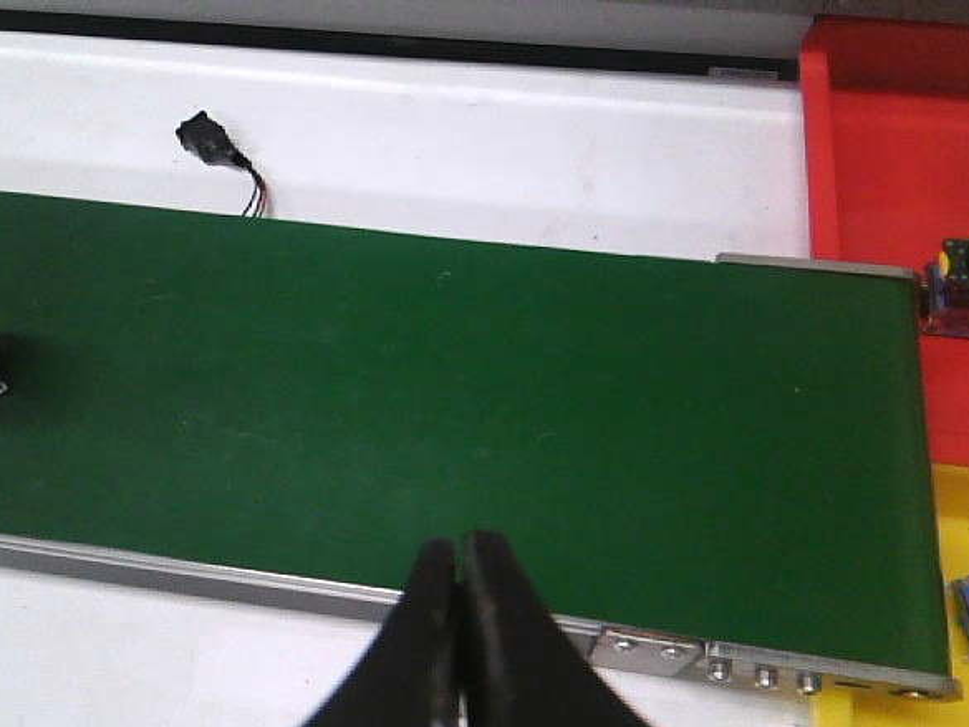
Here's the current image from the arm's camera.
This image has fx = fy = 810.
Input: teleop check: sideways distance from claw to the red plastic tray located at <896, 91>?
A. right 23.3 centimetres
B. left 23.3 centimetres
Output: A
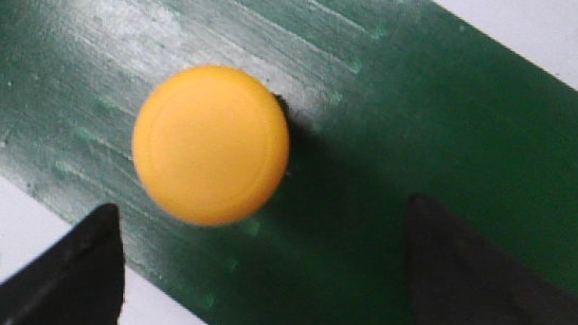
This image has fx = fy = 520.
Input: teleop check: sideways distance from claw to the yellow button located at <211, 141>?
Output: left 1.5 centimetres
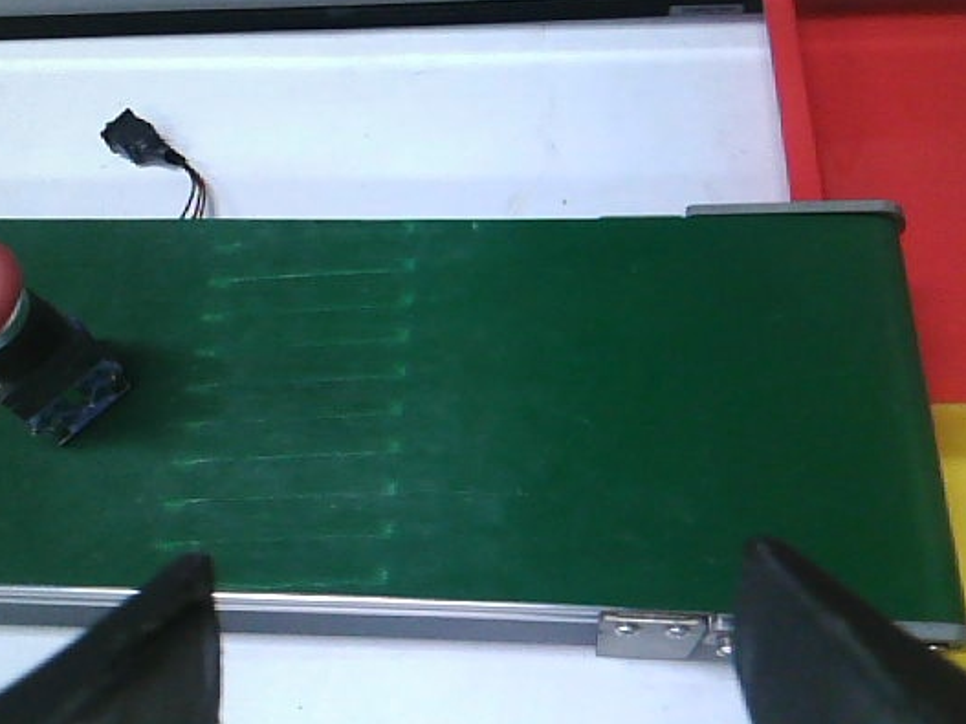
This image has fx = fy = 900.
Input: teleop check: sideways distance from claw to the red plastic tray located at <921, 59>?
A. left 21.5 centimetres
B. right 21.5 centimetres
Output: B
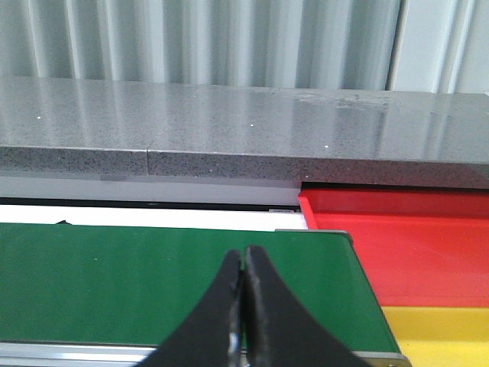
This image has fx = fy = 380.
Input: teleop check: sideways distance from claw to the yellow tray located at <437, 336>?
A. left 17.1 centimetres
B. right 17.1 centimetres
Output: B
